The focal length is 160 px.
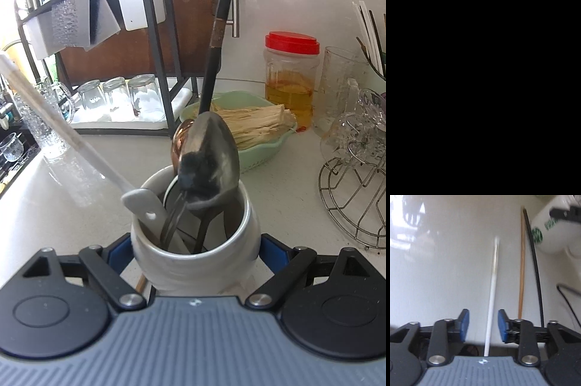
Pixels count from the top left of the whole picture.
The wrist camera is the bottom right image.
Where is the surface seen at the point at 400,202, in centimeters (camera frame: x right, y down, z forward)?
(-14.5, -14.6, 20.8)

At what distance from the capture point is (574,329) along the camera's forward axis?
276 millimetres

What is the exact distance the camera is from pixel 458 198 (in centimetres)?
25.4

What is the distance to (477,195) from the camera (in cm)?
27.3

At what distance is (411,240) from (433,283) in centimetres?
7.3

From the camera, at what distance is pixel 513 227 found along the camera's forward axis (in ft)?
0.930

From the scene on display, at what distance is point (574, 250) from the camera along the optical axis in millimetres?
347

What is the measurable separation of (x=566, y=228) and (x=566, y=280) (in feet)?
0.387

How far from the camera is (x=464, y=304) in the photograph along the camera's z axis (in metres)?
0.209

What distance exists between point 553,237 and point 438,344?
0.263 m

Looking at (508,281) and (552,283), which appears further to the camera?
(552,283)

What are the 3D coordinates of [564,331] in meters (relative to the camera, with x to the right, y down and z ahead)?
(0.047, 0.026, 0.085)

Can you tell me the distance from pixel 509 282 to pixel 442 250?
0.370ft

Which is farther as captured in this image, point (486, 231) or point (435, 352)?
point (486, 231)

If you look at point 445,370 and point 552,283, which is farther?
point 552,283

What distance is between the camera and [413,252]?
0.198 m

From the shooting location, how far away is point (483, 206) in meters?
0.270
